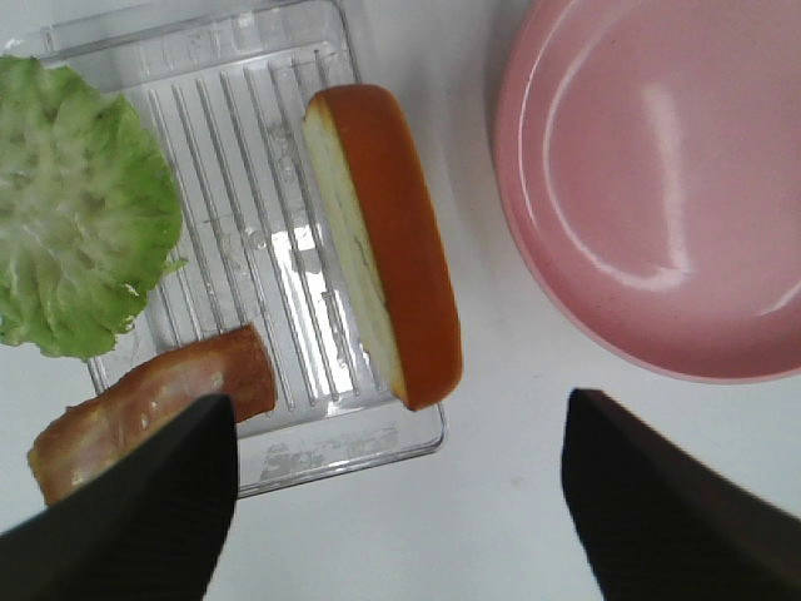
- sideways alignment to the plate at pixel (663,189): 126 millimetres right
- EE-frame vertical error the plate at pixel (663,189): 6 millimetres up
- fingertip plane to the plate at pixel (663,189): 180 millimetres
